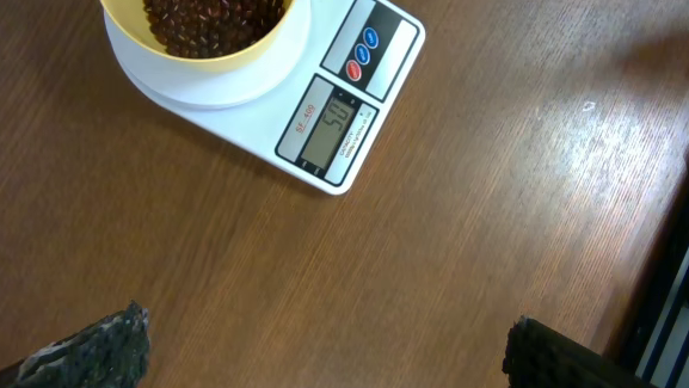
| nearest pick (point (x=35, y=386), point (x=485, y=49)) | point (x=35, y=386) |
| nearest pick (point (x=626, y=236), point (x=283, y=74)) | point (x=283, y=74) |
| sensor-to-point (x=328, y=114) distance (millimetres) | 290 |
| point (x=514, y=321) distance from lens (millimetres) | 314 |
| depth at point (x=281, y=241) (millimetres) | 299 |
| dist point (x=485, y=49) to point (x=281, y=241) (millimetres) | 231 |
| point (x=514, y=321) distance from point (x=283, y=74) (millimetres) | 264 |
